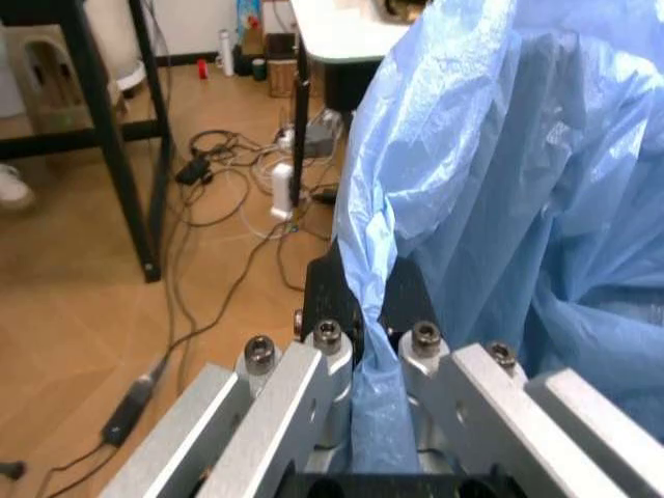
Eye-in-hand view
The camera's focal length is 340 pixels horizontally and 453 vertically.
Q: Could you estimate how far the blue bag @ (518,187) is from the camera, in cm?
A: 14.9 centimeters
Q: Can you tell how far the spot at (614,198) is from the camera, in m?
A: 0.141 meters
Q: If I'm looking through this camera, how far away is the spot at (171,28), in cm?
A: 234.2 centimeters
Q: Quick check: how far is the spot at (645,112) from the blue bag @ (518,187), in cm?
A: 5.0 centimeters
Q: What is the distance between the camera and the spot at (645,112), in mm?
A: 134 millimeters
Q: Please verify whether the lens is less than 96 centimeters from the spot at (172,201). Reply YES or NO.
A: NO
